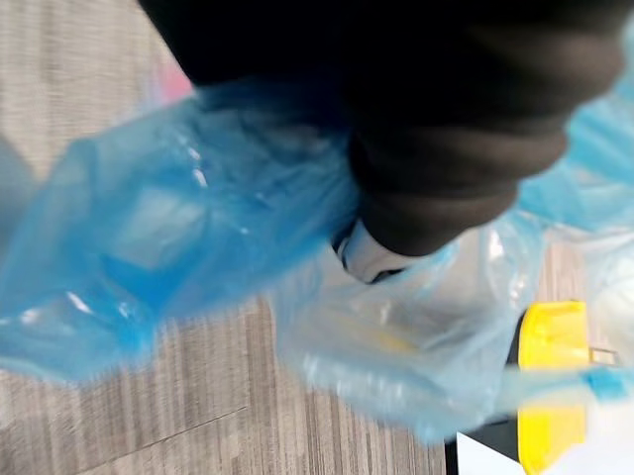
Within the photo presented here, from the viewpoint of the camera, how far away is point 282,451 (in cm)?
69.8

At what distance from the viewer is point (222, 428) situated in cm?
60.6

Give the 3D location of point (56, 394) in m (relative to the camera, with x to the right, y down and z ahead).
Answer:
(-0.407, 0.224, 0.441)

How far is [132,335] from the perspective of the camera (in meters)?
0.157

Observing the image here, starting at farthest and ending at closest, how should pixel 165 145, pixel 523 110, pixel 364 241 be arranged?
pixel 165 145 → pixel 364 241 → pixel 523 110

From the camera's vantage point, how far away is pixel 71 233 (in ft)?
0.442

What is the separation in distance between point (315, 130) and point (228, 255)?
0.229 feet

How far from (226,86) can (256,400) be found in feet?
2.339

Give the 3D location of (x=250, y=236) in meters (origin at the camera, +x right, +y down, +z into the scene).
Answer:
(-0.029, -0.004, 0.111)

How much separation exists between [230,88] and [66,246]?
129 millimetres

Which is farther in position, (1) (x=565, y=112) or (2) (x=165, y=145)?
(2) (x=165, y=145)

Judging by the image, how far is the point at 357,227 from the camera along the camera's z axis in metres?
0.070

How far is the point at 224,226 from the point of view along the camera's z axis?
0.378ft

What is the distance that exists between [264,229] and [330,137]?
0.141 feet

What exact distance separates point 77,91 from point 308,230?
1.903ft

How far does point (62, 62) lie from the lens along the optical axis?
44.8 cm

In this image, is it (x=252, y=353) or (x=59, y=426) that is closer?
(x=59, y=426)

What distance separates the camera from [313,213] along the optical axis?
0.292ft

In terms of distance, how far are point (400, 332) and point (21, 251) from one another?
0.184 metres

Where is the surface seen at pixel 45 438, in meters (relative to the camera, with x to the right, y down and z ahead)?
(-0.419, 0.286, 0.430)

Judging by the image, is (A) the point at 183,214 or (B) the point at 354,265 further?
(A) the point at 183,214

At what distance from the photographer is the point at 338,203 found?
83 mm

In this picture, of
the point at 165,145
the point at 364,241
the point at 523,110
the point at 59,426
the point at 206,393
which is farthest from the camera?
the point at 206,393
